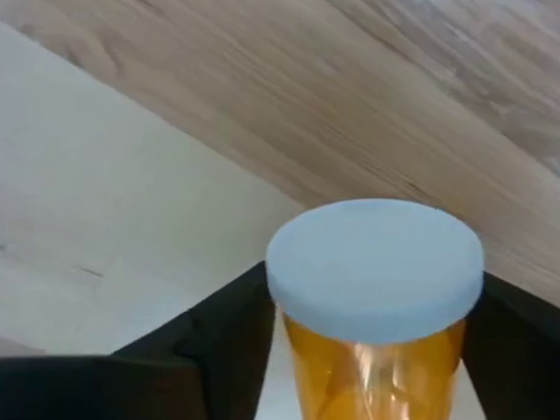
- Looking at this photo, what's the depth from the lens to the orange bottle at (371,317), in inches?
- 3 in
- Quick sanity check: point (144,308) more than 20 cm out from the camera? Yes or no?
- no
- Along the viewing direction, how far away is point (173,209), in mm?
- 114 mm
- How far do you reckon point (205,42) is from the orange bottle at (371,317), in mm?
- 72 mm
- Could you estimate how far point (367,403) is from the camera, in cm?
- 8 cm
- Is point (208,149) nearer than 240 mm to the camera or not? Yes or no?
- yes
